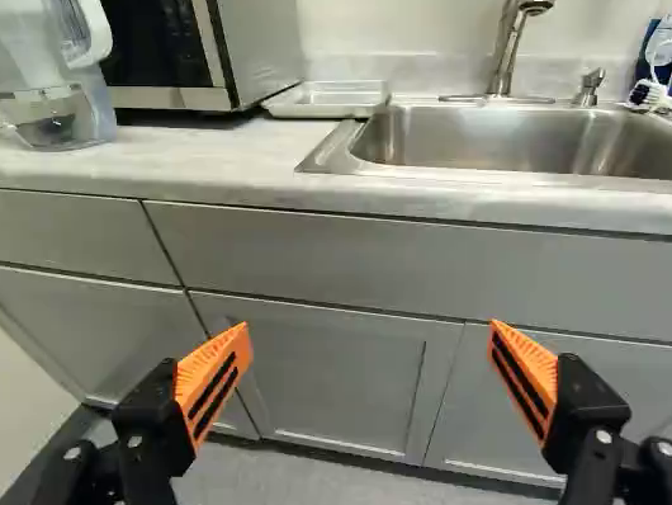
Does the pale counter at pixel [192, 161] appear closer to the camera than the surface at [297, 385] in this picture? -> yes
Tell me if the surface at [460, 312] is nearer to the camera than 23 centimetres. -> no
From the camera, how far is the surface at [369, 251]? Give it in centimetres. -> 37.6 centimetres
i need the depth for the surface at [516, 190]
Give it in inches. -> 12.1 inches
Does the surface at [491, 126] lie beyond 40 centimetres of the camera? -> yes
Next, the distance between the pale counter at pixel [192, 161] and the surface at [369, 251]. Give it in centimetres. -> 27.0 centimetres
